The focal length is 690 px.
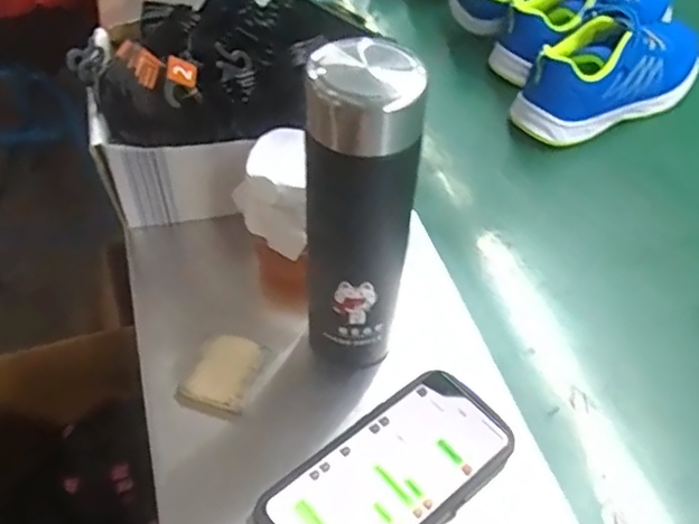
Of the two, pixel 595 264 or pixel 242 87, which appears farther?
pixel 595 264

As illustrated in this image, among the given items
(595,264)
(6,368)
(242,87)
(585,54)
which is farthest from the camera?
(6,368)

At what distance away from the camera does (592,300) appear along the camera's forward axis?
22.05 inches

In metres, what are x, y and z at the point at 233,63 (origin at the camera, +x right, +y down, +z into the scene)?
(-0.092, -0.158, 0.553)

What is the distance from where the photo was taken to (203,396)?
464mm

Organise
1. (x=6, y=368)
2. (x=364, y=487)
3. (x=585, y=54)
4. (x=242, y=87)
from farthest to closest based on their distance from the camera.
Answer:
(x=6, y=368)
(x=585, y=54)
(x=242, y=87)
(x=364, y=487)

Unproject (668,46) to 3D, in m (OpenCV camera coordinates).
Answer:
(0.322, -0.218, 0.700)

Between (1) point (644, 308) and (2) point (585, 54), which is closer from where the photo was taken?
(1) point (644, 308)

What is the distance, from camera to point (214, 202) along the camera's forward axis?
56.6cm

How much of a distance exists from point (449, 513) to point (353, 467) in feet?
0.21

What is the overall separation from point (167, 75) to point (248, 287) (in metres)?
0.18

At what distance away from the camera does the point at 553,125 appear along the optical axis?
66.9 centimetres

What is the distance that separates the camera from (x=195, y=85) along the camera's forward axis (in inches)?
20.80

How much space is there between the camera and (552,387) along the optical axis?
510 mm

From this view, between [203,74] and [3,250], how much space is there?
1.00 metres

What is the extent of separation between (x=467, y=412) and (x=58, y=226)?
1155 millimetres

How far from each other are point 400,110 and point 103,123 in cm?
29.9

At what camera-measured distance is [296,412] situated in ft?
1.75

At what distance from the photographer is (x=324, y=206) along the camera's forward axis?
0.40m

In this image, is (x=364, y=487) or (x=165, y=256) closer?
(x=364, y=487)

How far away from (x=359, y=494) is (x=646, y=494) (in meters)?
0.20

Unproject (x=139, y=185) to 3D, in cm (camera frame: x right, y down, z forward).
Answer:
(-16.3, -6.0, 54.0)

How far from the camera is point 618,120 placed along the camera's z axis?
2.270 ft
